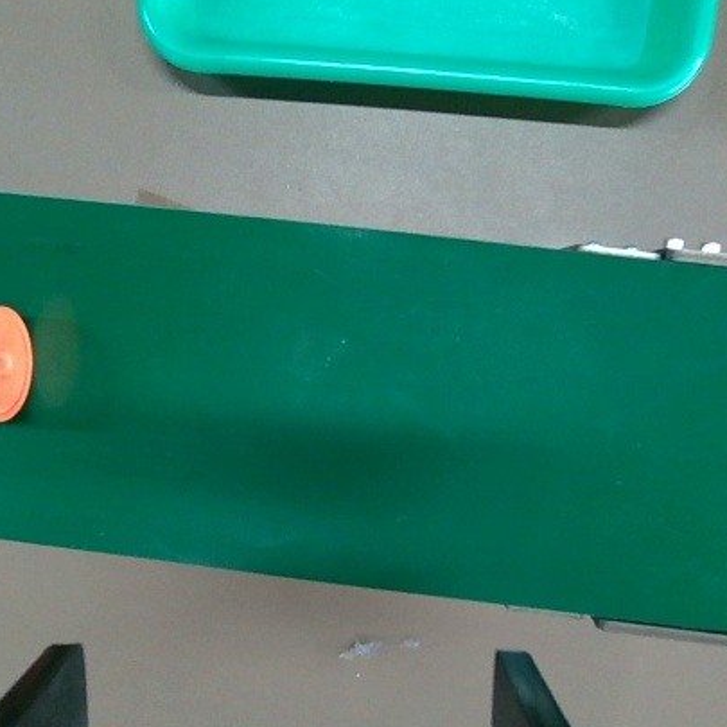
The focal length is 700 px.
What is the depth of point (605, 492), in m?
0.286
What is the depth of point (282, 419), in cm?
28.9
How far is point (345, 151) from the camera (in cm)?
33.8
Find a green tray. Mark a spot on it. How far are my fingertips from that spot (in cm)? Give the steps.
Where the fingertips would meet: at (296, 666), depth ≈ 16.4 cm
Green tray: at (428, 26), depth ≈ 32.5 cm
Ahead = object depth - fingertip depth = 32.5 - 16.4 = 16.1 cm
Right of the fingertips ≈ 5.1 cm
Down from the fingertips ≈ -24.2 cm
Distance = sqrt(ahead^2 + right^2 + down^2) = sqrt(16.1^2 + 5.1^2 + (-24.2)^2) = 29.5 cm
